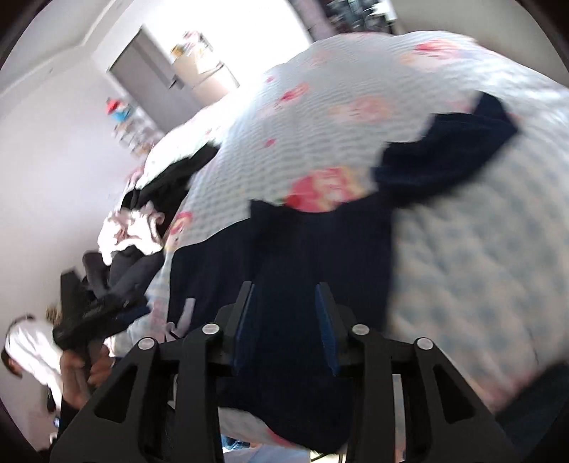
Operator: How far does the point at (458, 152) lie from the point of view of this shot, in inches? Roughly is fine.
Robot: It's about 7in away.
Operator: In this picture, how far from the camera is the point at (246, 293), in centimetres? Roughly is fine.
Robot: The camera is 10cm from the point at (246, 293).
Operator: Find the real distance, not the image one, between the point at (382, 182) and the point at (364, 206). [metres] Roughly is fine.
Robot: ~0.04m
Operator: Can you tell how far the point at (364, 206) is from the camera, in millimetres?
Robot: It's 255mm away.
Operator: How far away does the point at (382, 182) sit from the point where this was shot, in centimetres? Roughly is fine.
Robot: The point at (382, 182) sits about 24cm away.
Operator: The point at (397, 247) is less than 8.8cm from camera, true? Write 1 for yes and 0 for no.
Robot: 0
